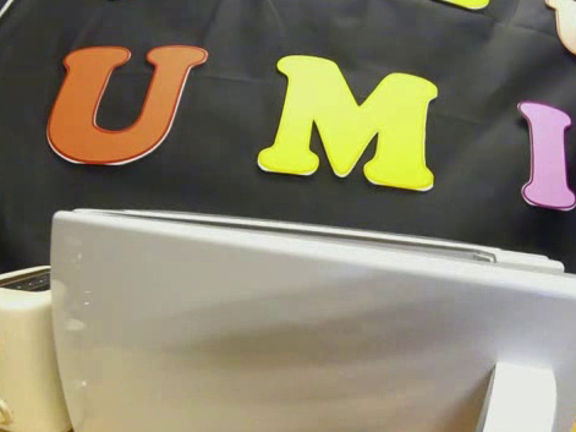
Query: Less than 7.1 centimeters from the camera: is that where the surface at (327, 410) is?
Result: no
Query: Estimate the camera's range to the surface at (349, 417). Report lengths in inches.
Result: The camera is 5.1 inches from the surface at (349, 417).
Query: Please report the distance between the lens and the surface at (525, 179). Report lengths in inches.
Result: 28.4 inches from the camera.
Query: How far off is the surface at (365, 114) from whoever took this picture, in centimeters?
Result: 73.0 centimeters, roughly.
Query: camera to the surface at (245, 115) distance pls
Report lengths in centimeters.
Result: It's 70.8 centimeters away.
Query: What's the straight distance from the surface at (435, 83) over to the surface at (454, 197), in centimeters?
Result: Somewhere around 28.3 centimeters.
